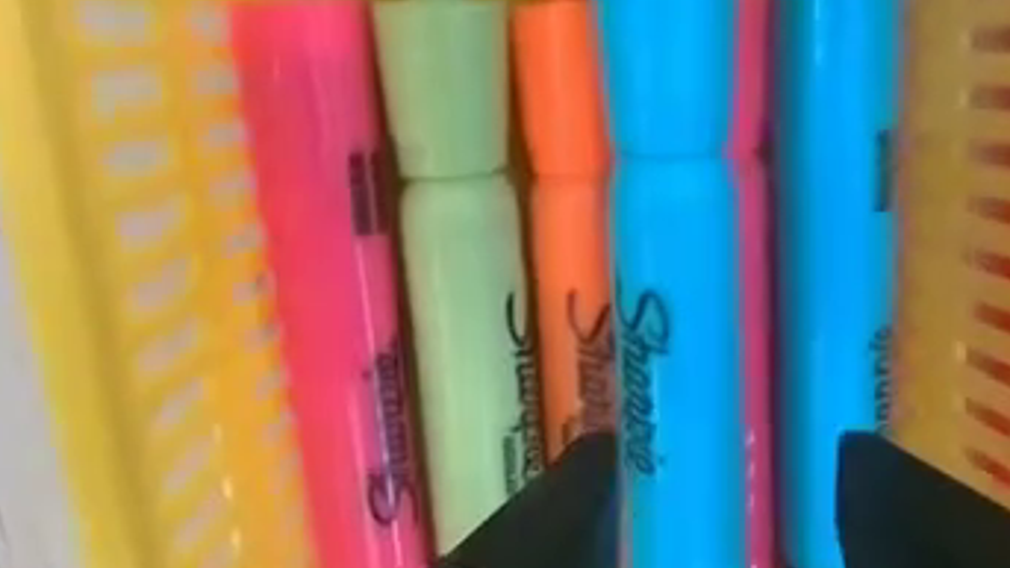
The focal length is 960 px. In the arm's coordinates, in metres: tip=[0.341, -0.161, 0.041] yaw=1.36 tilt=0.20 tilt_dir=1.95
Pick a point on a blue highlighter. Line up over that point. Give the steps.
Blue highlighter: at (664, 325)
Spot straight below the gripper: (692, 405)
Gap right in the picture ≈ -0.004 m
Gap up in the picture ≈ 0.011 m
Picture right, in the arm's axes = (cos(yaw), sin(yaw)) = (cos(1.36), sin(1.36)) = (0.209, 0.978)
Picture up, in the arm's axes = (-sin(yaw), cos(yaw)) = (-0.978, 0.209)
Move = gap right × picture right + gap up × picture up = -0.004 × (0.209, 0.978) + 0.011 × (-0.978, 0.209) = (-0.012, -0.002) m
Target = tip + move = (0.341, -0.161) + (-0.012, -0.002) = (0.329, -0.163) m
Length of the move = √((-0.012)² + (-0.002)²) = 0.012 m
Lined up already (within 0.02 m)? 0.012 < 0.02, so yes
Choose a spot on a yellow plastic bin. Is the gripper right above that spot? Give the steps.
Yellow plastic bin: at (104, 116)
Spot straight below the gripper: (692, 405)
Gap right in the picture ≈ -0.064 m
Gap up in the picture ≈ 0.040 m
Picture right, in the arm's axes = (cos(yaw), sin(yaw)) = (cos(1.36), sin(1.36)) = (0.209, 0.978)
Picture up, in the arm's axes = (-sin(yaw), cos(yaw)) = (-0.978, 0.209)
Move = gap right × picture right + gap up × picture up = -0.064 × (0.209, 0.978) + 0.040 × (-0.978, 0.209) = (-0.052, -0.054) m
Target = tip + move = (0.341, -0.161) + (-0.052, -0.054) = (0.289, -0.215) m
Length of the move = √((-0.052)² + (-0.054)²) = 0.075 m
Lined up (within 0.02 m)? 0.075 ≥ 0.02, so no
